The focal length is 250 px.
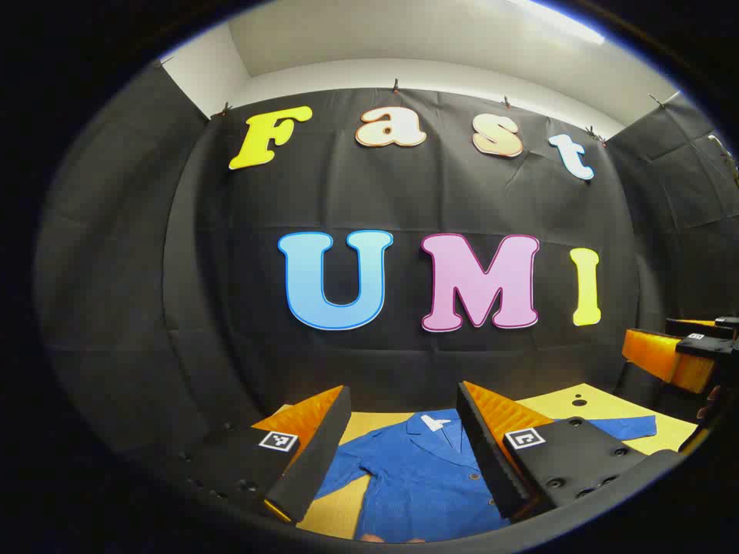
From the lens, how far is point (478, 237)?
653mm

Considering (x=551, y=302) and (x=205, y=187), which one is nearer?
(x=551, y=302)

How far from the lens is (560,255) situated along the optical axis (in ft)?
2.029

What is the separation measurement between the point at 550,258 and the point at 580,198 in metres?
0.335

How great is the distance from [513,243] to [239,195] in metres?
0.925

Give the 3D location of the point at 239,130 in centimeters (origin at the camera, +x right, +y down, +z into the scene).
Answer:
(-59.0, -71.1, 77.0)

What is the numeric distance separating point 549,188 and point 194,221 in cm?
130.4

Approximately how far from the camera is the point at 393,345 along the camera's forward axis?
26.42 inches

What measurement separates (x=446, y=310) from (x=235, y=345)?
0.698 m

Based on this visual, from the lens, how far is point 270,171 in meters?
0.737

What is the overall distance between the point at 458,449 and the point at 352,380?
0.383m

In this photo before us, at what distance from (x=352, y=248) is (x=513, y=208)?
518 millimetres

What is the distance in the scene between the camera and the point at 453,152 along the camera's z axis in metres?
0.678

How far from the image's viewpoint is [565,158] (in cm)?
62.7

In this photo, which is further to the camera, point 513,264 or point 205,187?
point 205,187

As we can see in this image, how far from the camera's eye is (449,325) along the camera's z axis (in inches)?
25.57

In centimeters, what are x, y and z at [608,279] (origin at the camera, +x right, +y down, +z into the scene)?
(87.2, 0.3, 58.5)

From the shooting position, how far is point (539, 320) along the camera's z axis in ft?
2.020

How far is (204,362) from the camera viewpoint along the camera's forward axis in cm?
68.7

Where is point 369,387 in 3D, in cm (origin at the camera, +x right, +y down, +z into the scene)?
(-0.7, 37.8, 67.7)
